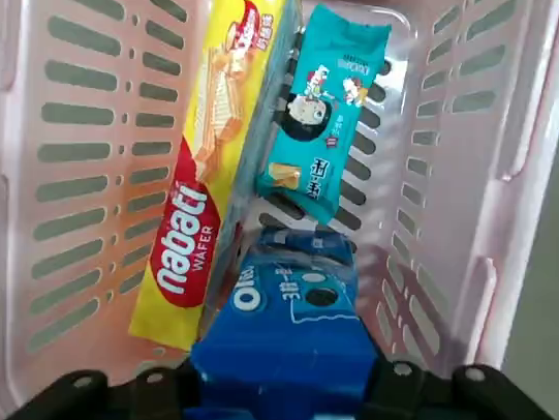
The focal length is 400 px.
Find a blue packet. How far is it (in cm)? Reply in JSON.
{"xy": [287, 355], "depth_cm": 11.1}
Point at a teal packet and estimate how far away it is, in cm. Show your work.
Position in the image: (342, 53)
Opposite edges: (295, 201), (351, 23)
Size in the image = √((351 - 295)² + (201 - 23)²) = 187 px
True size ≈ 11.6 cm
Depth = focal length · true size / size in the image = 400 · 11.6 / 187 = 24.8 cm
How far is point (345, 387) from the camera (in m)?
0.10
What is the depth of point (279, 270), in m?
0.17
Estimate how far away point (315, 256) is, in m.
0.22
